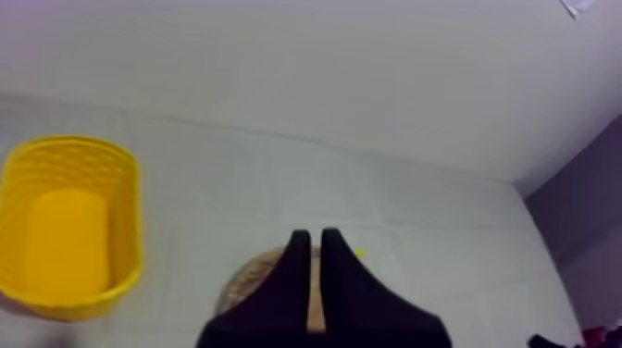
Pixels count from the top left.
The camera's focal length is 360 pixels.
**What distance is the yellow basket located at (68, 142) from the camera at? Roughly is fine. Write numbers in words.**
four hundred one millimetres

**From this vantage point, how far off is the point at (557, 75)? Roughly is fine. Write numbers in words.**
seven hundred ninety-eight millimetres

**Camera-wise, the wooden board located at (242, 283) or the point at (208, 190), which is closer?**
the wooden board located at (242, 283)

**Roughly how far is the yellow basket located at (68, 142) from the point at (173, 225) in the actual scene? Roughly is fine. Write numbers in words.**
two hundred fourteen millimetres

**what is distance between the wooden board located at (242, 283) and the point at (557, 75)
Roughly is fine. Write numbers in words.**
nine hundred fifty-four millimetres

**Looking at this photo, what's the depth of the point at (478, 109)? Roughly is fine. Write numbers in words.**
eight hundred forty-three millimetres

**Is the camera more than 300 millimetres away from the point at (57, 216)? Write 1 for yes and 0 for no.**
1

